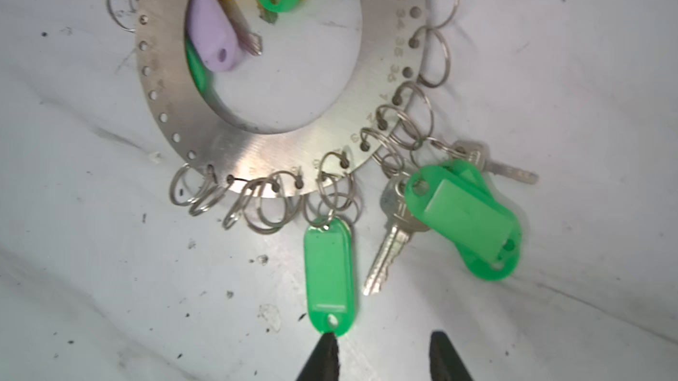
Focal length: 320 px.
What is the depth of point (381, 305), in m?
0.139
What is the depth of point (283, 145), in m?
0.146
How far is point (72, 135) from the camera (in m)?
0.173
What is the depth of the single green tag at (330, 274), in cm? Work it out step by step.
Physical span ~ 2.2 cm
Edge pixels: (305, 277), (355, 272)
Span in pixels = sqrt((355 - 305)**2 + (277 - 272)**2) = 50 px
Distance = focal length * physical span / span in pixels = 320 * 2.2 / 50 = 14.1 cm
